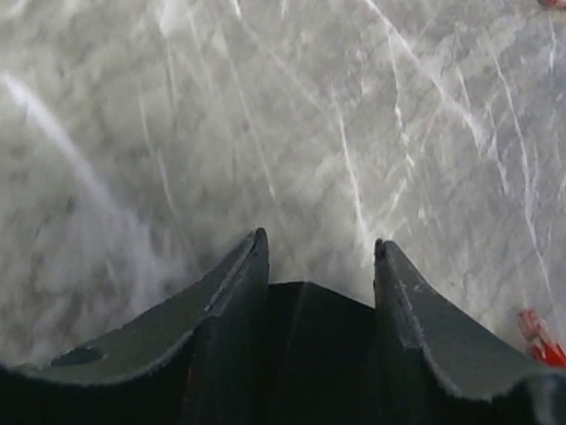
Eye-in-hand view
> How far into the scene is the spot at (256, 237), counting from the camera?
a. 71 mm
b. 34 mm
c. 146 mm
c
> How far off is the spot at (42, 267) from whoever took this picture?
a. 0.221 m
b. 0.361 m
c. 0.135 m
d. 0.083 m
c
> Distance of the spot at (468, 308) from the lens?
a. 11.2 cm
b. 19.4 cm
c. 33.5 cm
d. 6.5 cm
b
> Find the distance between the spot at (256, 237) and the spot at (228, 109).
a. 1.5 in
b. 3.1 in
a
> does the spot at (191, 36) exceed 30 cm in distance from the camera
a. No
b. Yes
a
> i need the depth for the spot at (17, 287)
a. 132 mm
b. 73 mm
a
